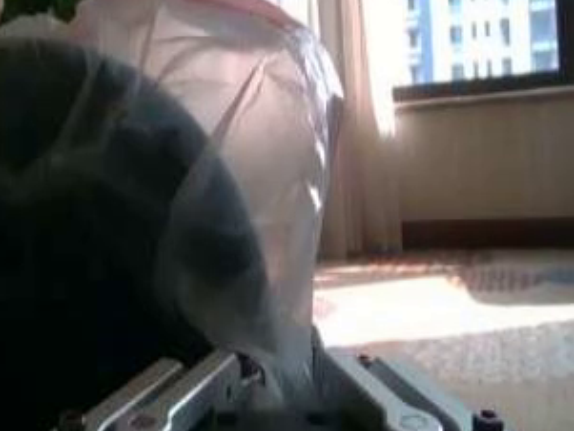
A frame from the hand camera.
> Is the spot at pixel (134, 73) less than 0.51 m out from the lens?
Yes.
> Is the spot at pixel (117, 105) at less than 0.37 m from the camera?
Yes.
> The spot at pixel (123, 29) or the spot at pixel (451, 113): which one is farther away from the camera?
The spot at pixel (451, 113) is further away.
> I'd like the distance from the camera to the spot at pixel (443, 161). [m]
Looks like 2.723 m.
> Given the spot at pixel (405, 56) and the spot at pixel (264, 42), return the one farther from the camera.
It would be the spot at pixel (405, 56).
